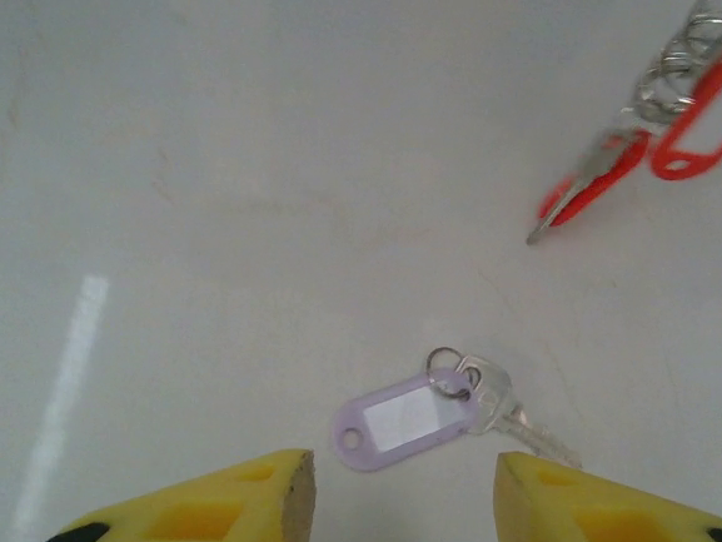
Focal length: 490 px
Which way do you shift the gripper sideways to narrow the gap between it and the loose key seen at <496, 404>?

right

Gripper fingertips to the pale lilac tag seen at <394, 423>, straight line: at most 0.12 m? Answer yes or no.

yes

